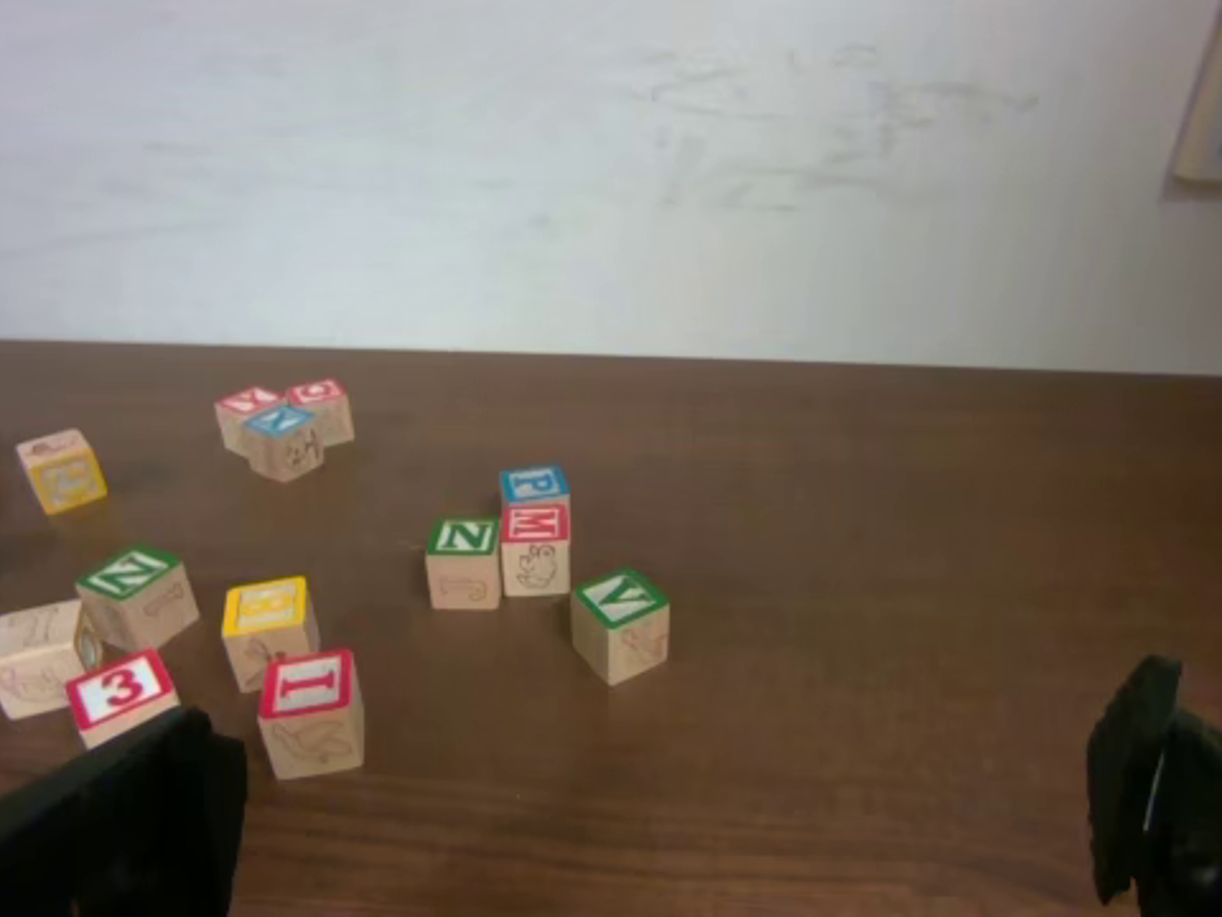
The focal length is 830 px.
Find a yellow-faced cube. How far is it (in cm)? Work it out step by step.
Location: (271, 632)
Opposite edges: (224, 644), (315, 621)
Span in pixels = sqrt((315 - 224)^2 + (644 - 621)^2) = 94 px
Real span: about 3.4 cm
Distance from the camera = focal length * real span / span in pixels = 830 * 3.4 / 94 = 30.0 cm
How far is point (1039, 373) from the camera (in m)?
0.610
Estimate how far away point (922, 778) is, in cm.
29.6
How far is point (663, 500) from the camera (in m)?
0.454
